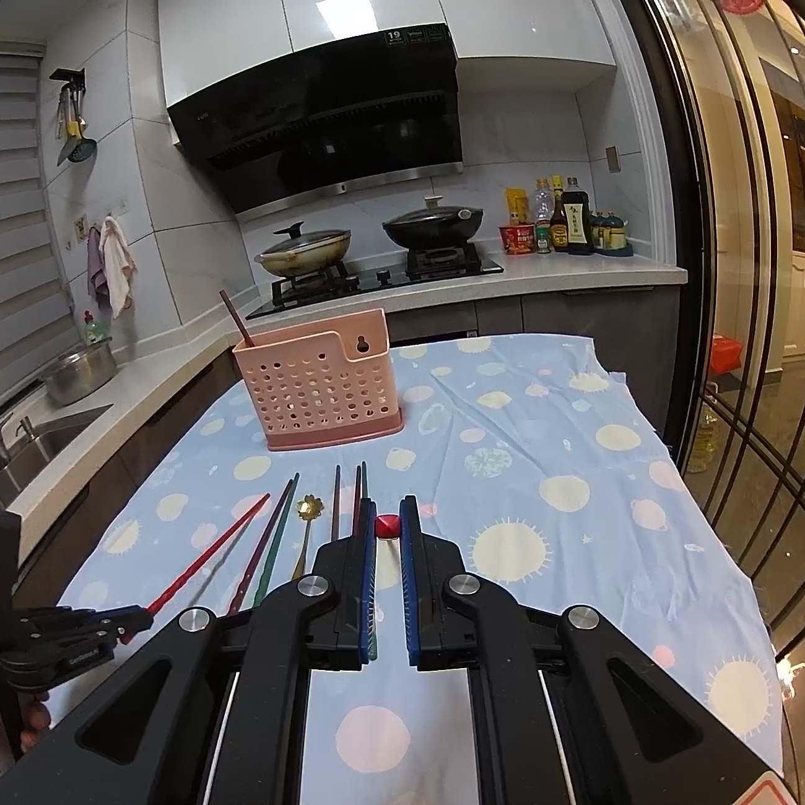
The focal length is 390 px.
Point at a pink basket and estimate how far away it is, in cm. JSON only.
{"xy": [319, 381], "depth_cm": 44.6}
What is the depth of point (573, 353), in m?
0.585
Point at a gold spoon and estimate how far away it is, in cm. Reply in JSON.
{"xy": [309, 509], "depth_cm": 37.2}
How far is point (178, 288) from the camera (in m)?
0.970
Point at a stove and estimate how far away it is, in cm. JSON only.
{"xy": [461, 261], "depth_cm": 108.4}
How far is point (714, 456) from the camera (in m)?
1.009
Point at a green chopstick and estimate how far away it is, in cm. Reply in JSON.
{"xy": [271, 555], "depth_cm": 33.3}
